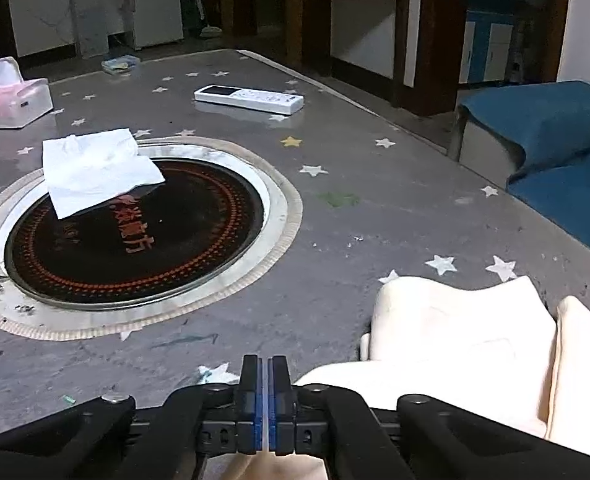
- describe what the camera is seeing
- A dark gripper is over a grey star-patterned surface with a round black hotplate, a white tissue, a white remote and some white fabric on it.
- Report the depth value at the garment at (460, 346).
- It's 24.3 centimeters away.
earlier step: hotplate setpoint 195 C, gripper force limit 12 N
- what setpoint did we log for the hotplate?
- The logged hotplate setpoint was 195 C.
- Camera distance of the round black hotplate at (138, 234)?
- Depth: 37.6 centimeters.
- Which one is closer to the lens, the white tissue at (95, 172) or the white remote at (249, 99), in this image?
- I'd say the white tissue.
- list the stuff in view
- A round black hotplate, a white tissue, a white remote, white fabric, a blue fabric item, a pink and white container and the dark gripper.
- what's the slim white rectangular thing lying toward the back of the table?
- It looks like a white remote control.
